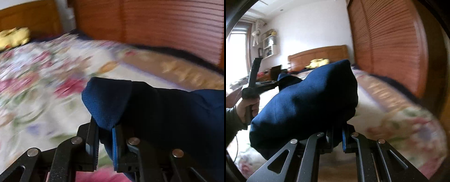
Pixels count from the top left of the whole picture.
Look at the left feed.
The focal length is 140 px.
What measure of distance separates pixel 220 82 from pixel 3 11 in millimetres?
1886

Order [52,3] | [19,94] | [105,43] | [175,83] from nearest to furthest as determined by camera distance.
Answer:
[175,83] → [19,94] → [105,43] → [52,3]

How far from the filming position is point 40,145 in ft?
1.000

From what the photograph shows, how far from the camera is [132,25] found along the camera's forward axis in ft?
2.716

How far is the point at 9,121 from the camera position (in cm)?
37.1

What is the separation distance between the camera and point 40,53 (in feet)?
3.271

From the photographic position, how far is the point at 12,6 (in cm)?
112.4

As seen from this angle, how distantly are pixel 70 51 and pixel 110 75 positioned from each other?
44.9 cm

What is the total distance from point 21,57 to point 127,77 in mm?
944

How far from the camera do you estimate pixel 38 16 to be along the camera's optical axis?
1320mm

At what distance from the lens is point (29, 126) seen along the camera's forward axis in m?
0.358

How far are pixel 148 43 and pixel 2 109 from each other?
0.814m

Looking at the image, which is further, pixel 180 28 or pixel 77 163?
pixel 180 28

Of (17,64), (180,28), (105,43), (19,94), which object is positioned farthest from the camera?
(17,64)

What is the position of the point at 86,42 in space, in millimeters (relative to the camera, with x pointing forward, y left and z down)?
(878, 167, -314)

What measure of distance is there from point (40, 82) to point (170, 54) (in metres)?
0.579

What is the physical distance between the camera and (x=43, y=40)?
125.9 cm

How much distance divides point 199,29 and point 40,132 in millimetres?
730

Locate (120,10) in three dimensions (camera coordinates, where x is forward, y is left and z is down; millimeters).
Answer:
(849, -57, -531)

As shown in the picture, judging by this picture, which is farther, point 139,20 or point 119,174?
point 139,20

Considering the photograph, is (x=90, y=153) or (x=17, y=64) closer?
(x=90, y=153)

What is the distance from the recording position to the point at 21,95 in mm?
495

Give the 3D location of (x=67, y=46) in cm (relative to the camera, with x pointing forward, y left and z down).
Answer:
(100.9, 34.0, -33.6)
